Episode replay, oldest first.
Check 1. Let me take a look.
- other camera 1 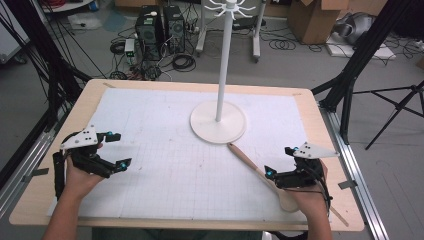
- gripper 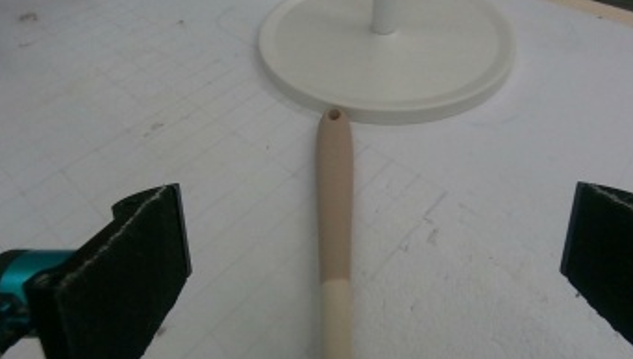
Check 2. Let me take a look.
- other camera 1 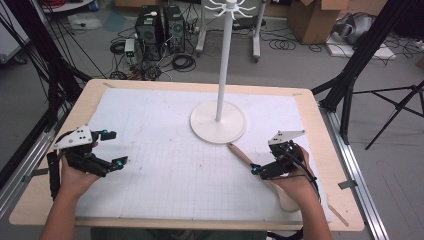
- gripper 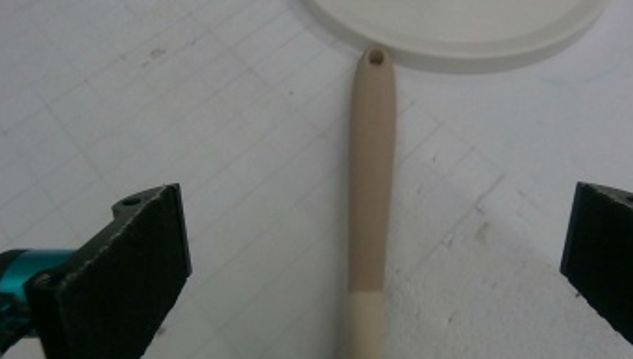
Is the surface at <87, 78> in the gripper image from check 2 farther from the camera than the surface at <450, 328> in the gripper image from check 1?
Yes
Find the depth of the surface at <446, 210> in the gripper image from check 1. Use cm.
22.3 centimetres
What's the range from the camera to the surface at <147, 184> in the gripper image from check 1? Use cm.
24.3 centimetres
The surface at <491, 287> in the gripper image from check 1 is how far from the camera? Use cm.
19.2 centimetres
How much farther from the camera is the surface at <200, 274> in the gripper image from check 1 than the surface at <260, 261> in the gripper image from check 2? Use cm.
2.8 centimetres
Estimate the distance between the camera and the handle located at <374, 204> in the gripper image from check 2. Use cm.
17.4 centimetres
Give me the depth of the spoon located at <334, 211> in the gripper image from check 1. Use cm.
21.2 centimetres
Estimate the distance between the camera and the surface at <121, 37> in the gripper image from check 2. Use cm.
23.5 centimetres
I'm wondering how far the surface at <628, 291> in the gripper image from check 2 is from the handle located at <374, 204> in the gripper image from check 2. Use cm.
10.6 centimetres
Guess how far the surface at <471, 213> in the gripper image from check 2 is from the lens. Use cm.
18.2 centimetres
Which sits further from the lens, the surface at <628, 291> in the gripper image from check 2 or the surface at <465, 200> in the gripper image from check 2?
The surface at <465, 200> in the gripper image from check 2
